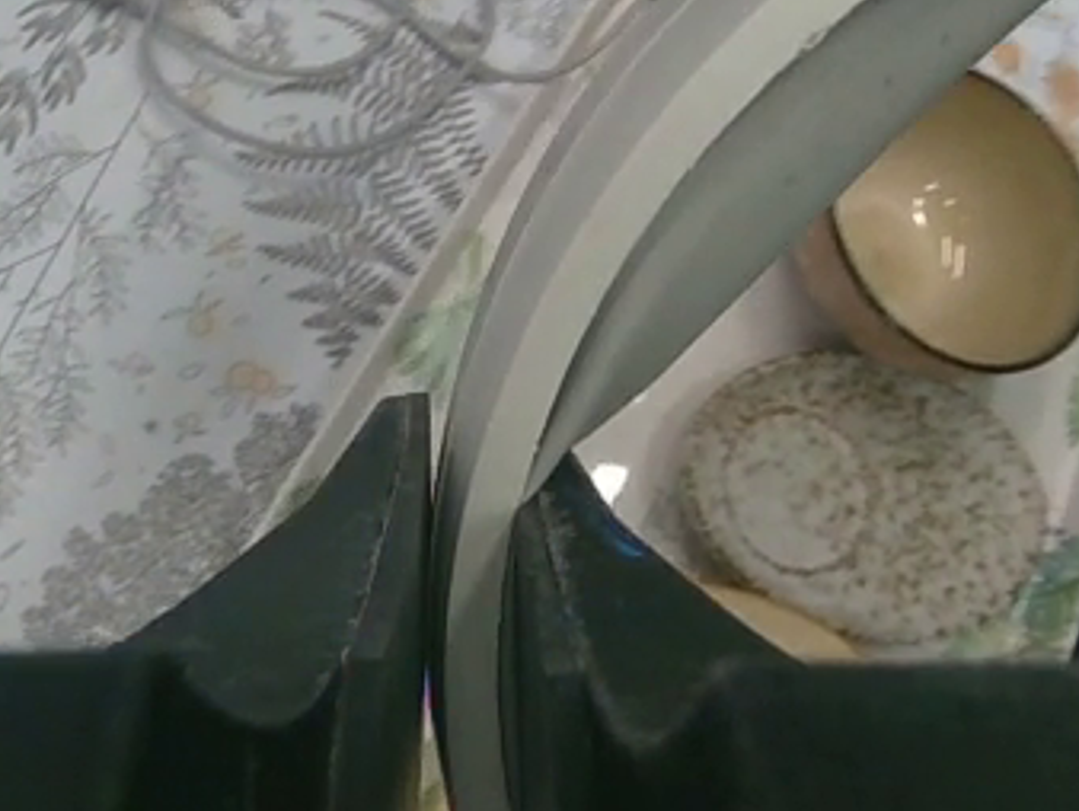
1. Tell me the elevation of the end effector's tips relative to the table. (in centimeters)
The tips are 30.6 cm up.
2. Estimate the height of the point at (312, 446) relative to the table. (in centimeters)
It's 1.9 cm up.
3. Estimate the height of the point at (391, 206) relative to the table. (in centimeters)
It's 0.0 cm up.
